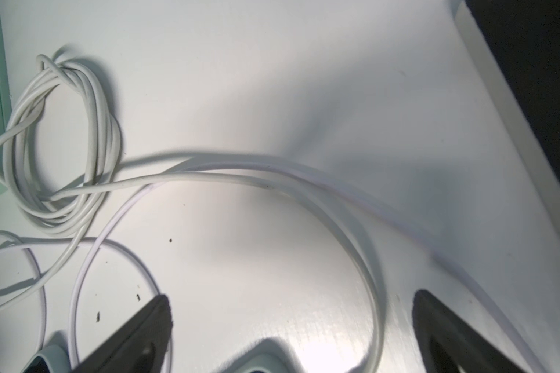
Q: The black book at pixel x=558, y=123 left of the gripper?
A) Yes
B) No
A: B
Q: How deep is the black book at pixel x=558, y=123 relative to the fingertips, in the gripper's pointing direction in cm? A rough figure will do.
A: 3 centimeters
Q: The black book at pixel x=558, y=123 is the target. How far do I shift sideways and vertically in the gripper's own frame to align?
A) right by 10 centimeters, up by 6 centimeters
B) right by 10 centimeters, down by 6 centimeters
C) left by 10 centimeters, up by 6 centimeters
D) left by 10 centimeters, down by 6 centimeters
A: A
